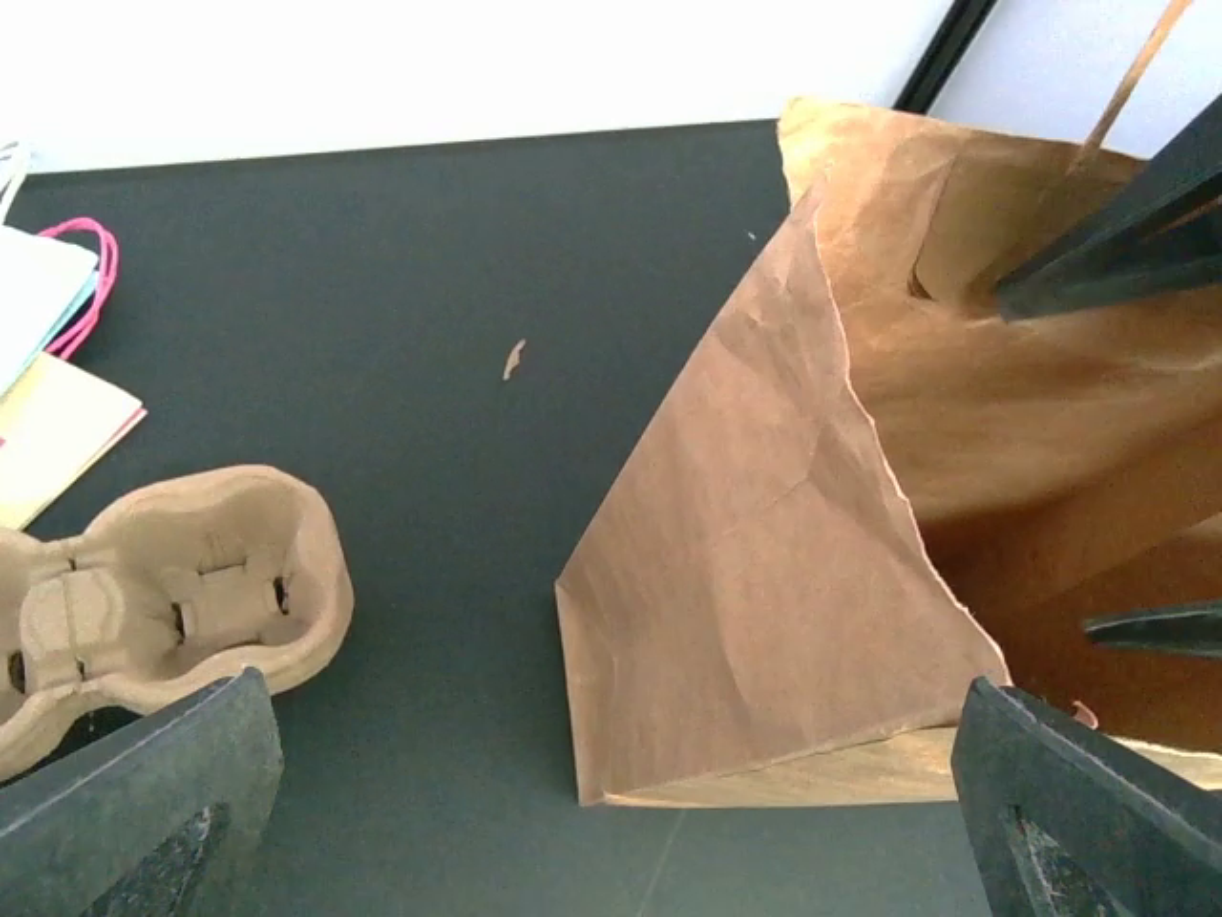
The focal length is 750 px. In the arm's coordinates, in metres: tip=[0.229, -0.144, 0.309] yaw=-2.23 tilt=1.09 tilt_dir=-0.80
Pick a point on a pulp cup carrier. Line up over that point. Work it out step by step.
Pulp cup carrier: pixel (174, 602)
Spot straight below the gripper: below the picture
Offset right in the picture ≈ -0.148 m
Offset up in the picture ≈ 0.123 m
Picture right, in the arm's axes = (cos(yaw), sin(yaw)) = (cos(-2.23), sin(-2.23)) = (-0.612, -0.790)
Picture up, in the arm's axes = (-sin(yaw), cos(yaw)) = (0.790, -0.612)
Move = offset right × picture right + offset up × picture up = -0.148 × (-0.612, -0.790) + 0.123 × (0.790, -0.612) = (0.188, 0.042) m
Target = tip + move = (0.229, -0.144) + (0.188, 0.042) = (0.417, -0.102) m
Length of the move = √(0.188² + 0.042²) = 0.193 m
Lined up to begin with (within 0.02 m)? 0.193 ≥ 0.02, so no
